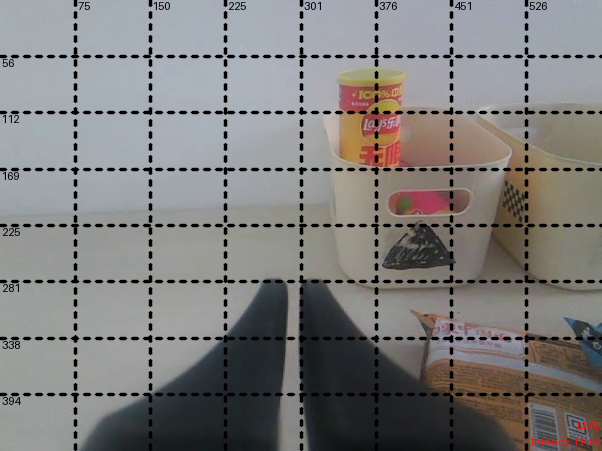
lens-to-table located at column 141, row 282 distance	529 mm
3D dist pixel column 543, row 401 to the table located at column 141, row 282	407 mm
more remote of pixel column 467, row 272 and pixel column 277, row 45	pixel column 277, row 45
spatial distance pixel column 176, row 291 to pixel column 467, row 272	311 mm
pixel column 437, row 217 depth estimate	447 mm
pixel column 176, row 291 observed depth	508 mm
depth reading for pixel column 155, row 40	598 mm
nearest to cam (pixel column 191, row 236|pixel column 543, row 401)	pixel column 543, row 401
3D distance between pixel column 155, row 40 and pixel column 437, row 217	416 mm
